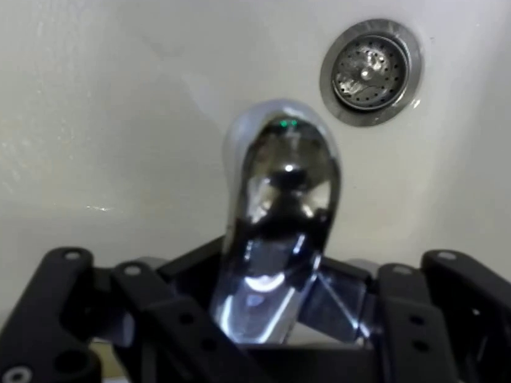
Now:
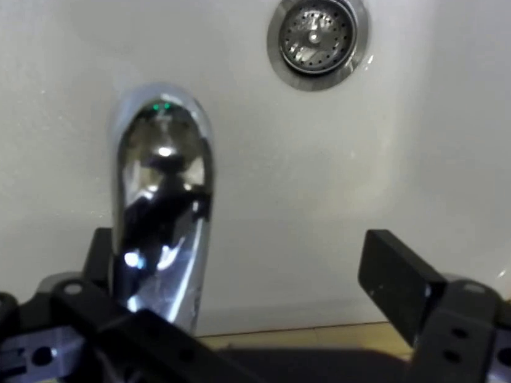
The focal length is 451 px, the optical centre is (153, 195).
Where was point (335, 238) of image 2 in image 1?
hidden
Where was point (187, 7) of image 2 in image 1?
[249, 24]
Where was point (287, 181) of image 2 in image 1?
hidden
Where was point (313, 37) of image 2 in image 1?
[364, 74]
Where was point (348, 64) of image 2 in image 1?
[395, 105]
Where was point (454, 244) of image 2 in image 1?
hidden
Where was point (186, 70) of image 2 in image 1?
[237, 86]
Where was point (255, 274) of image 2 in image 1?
hidden
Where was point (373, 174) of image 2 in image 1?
[400, 217]
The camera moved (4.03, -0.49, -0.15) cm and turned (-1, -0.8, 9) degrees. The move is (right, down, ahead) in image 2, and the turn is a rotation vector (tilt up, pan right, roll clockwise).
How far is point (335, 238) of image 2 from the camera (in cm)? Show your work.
Same point in image 1: hidden, so can't triangulate
Depth ~ 52.8 cm
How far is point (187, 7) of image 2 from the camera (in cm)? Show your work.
Same point in image 1: (249, 24)
Lens distortion: small
With the camera's turn undone = (249, 24) rotated by (1, 0.8, -9) degrees = (227, 1)
Parallax in x = 227 - 187 = 40 px
Pixels from centre = 227 - 153 = 74 px
Depth = (focal length * move right - pixels from centre * move ahead) / parallax = (451 * 4.03 - 74 * (-0.15)) / 40 = (1817.53 - (-11.1)) / 40 = 1828.63 / 40 = 45.7 cm
